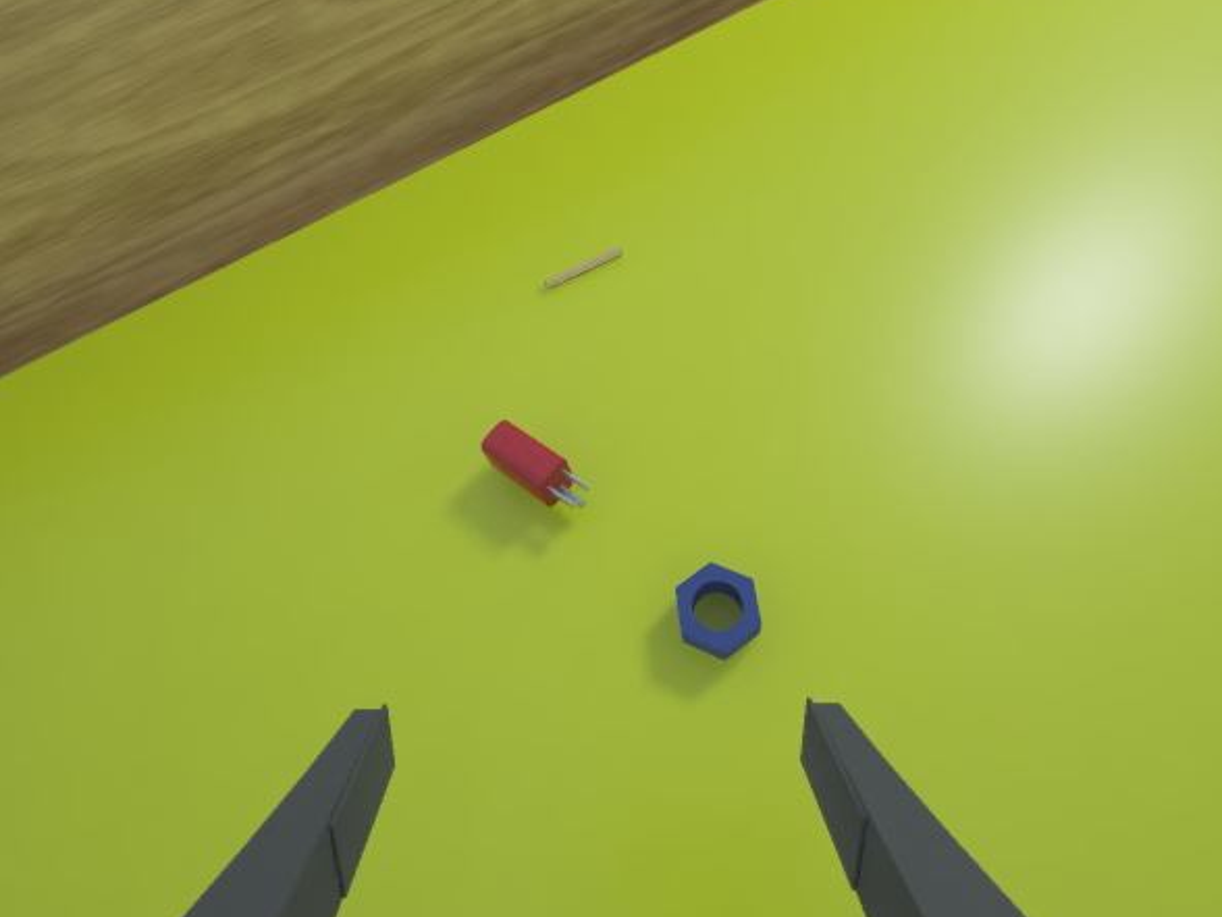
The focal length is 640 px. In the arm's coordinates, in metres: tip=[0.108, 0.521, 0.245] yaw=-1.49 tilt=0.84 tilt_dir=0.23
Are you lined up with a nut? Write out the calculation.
Nut: pixel (730, 589)
Spot straight below the gripper: (657, 769)
Error right in the image ~ 0.042 m
Error up in the image ~ 0.079 m
Image right, in the arm's axes = (cos(yaw), sin(yaw)) = (cos(-1.49), sin(-1.49)) = (0.081, -0.997)
Image up, in the arm's axes = (-sin(yaw), cos(yaw)) = (0.997, 0.081)
Move = error right * image right + error up * image up = 0.042 * (0.081, -0.997) + 0.079 * (0.997, 0.081) = (0.082, -0.035) m
New position = tip + move = (0.108, 0.521) + (0.082, -0.035) = (0.190, 0.486) m
Length of the move = sqrt(0.082**2 + (-0.035)**2) = 0.089 m
Lined up (within 0.02 m)? 0.089 >= 0.02, so no
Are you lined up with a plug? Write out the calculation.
Plug: pixel (530, 464)
Spot straight below the gripper: (657, 769)
Error right in the image ~ -0.059 m
Error up in the image ~ 0.149 m
Image right, in the arm's axes = (cos(yaw), sin(yaw)) = (cos(-1.49), sin(-1.49)) = (0.081, -0.997)
Image up, in the arm's axes = (-sin(yaw), cos(yaw)) = (0.997, 0.081)
Move = error right * image right + error up * image up = -0.059 * (0.081, -0.997) + 0.149 * (0.997, 0.081) = (0.144, 0.071) m
New position = tip + move = (0.108, 0.521) + (0.144, 0.071) = (0.252, 0.592) m
Length of the move = sqrt(0.144**2 + 0.071**2) = 0.161 m
Lined up (within 0.02 m)? 0.161 >= 0.02, so no
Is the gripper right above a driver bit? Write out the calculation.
Driver bit: pixel (582, 267)
Spot straight below the gripper: (657, 769)
Error right in the image ~ -0.034 m
Error up in the image ~ 0.320 m
Image right, in the arm's axes = (cos(yaw), sin(yaw)) = (cos(-1.49), sin(-1.49)) = (0.081, -0.997)
Image up, in the arm's axes = (-sin(yaw), cos(yaw)) = (0.997, 0.081)
Move = error right * image right + error up * image up = -0.034 * (0.081, -0.997) + 0.320 * (0.997, 0.081) = (0.316, 0.060) m
New position = tip + move = (0.108, 0.521) + (0.316, 0.060) = (0.424, 0.581) m
Length of the move = sqrt(0.316**2 + 0.060**2) = 0.322 m
Lined up (within 0.02 m)? 0.322 >= 0.02, so no
